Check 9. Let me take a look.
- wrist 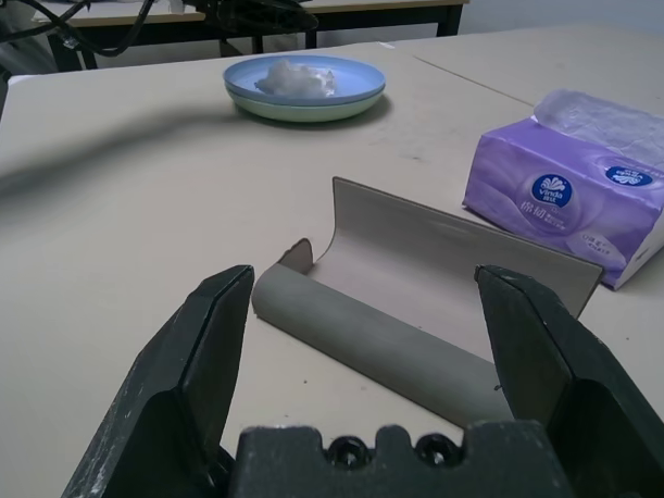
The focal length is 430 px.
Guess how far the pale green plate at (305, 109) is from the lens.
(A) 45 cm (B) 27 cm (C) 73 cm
(A)
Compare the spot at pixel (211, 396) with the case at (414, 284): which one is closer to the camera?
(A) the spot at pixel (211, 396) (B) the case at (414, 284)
(A)
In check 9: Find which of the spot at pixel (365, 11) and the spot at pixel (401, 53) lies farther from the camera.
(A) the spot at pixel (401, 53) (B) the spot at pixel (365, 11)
(B)
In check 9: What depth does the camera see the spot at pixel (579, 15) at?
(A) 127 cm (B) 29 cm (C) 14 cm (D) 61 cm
(A)
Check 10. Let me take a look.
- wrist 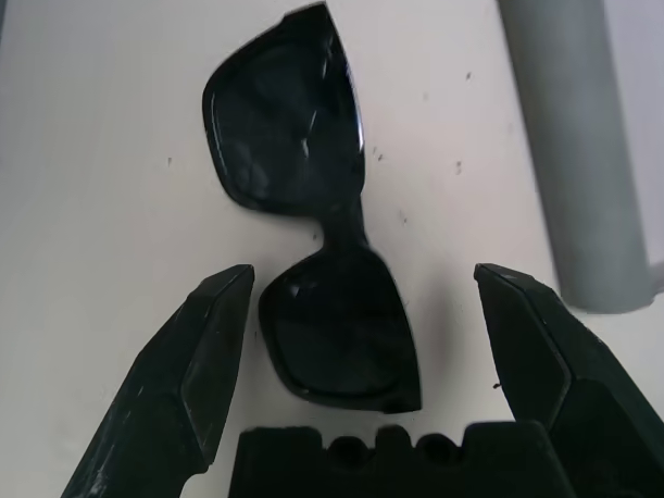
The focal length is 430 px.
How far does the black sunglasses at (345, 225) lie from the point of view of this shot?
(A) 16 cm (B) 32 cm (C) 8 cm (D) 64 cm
(A)
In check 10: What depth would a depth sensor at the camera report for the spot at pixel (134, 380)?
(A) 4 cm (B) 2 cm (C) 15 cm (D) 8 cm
(D)
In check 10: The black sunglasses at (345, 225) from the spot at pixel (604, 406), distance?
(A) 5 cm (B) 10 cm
(B)
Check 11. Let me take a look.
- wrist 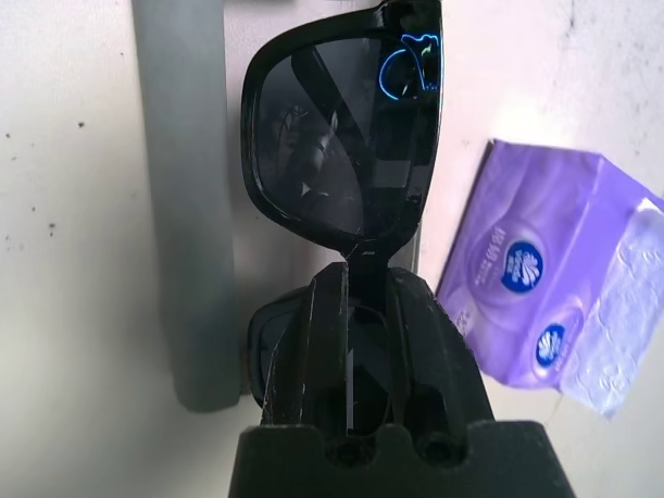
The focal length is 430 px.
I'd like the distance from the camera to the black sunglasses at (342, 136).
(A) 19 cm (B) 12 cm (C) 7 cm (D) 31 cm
(B)
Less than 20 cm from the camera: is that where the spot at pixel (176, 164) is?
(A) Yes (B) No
(A)
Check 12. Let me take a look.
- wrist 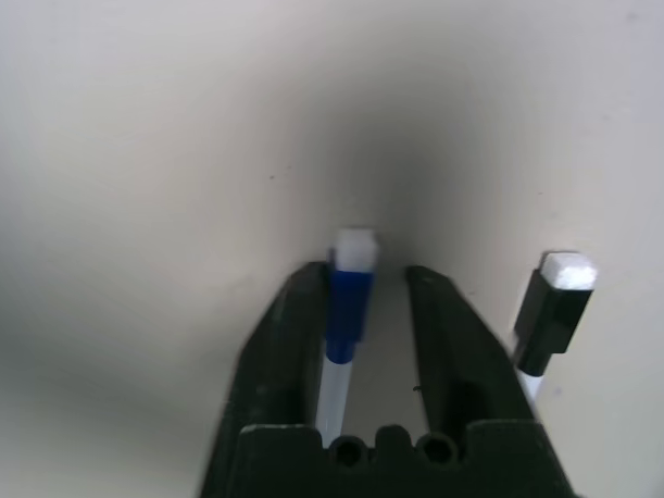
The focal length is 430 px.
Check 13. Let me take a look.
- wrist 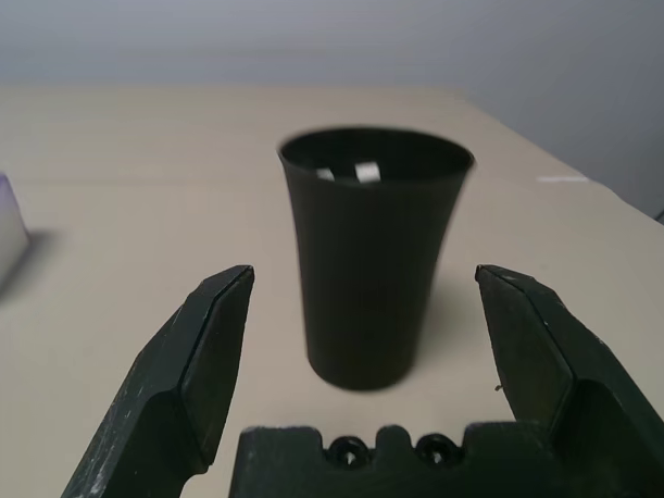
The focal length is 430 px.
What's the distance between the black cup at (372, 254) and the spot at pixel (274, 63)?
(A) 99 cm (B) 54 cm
(A)
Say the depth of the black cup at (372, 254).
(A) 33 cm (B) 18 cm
(B)
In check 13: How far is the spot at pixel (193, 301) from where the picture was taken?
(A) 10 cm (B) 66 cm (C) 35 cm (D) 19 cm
(A)
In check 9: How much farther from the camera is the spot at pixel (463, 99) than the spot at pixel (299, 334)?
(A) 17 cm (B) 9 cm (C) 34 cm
(C)
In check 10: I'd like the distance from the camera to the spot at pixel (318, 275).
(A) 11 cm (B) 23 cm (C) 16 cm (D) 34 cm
(C)
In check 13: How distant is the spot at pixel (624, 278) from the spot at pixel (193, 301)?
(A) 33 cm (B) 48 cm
(A)
